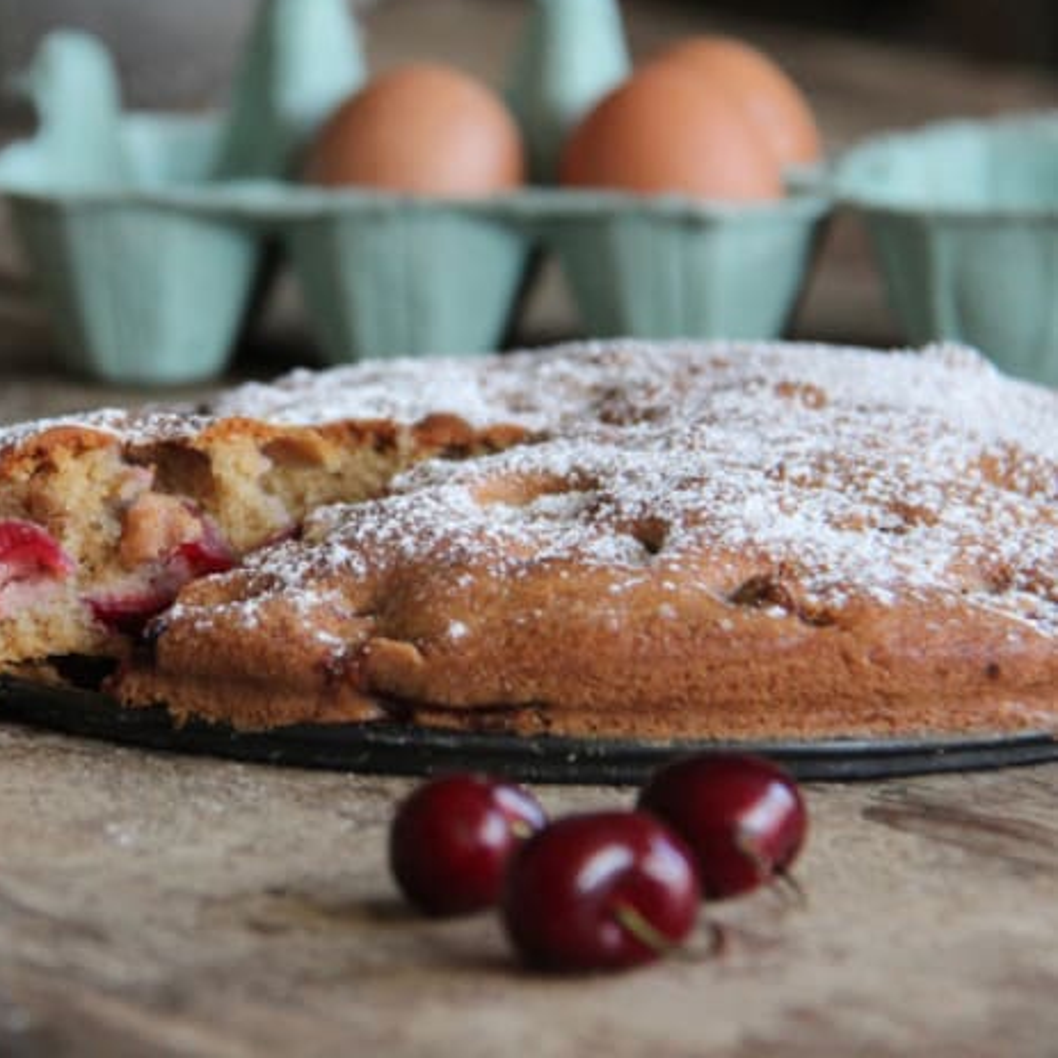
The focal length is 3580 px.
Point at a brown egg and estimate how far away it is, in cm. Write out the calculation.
Location: (670, 140)
Edges: (574, 129), (773, 156)
Size in the image = sqrt((773 - 574)^2 + (156 - 129)^2) = 201 px
True size: about 3.8 cm
Depth = focal length * true size / size in the image = 3580 * 3.8 / 201 = 67.7 cm
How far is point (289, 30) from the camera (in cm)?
74.5
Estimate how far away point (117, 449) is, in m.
0.49
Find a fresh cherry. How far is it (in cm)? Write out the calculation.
Location: (599, 892)
Edges: (501, 910), (695, 874)
Size in the image = sqrt((695 - 501)^2 + (910 - 874)^2) = 197 px
True size: about 2.2 cm
Depth = focal length * true size / size in the image = 3580 * 2.2 / 197 = 40.0 cm
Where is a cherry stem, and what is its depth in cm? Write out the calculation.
Location: (666, 942)
Edges: (615, 919), (720, 951)
Size in the image = sqrt((720 - 615)^2 + (951 - 919)^2) = 110 px
True size: about 1.2 cm
Depth = focal length * true size / size in the image = 3580 * 1.2 / 110 = 39.1 cm
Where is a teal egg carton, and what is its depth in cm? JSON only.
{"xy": [346, 252], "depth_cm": 68.2}
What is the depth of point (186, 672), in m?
0.46
